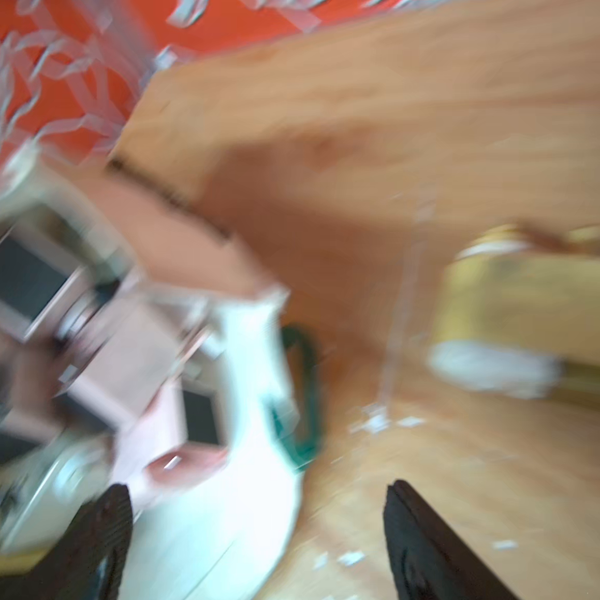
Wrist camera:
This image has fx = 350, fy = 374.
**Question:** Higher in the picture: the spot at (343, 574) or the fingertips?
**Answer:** The fingertips

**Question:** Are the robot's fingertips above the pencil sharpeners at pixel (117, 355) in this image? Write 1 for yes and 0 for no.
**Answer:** 0

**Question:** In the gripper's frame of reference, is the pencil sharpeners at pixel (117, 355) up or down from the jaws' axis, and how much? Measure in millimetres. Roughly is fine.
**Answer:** Down 42 mm

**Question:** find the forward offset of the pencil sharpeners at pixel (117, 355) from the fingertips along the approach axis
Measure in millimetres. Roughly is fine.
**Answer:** Around 128 mm

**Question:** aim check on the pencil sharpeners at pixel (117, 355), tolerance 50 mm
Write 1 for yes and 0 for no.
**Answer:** 0

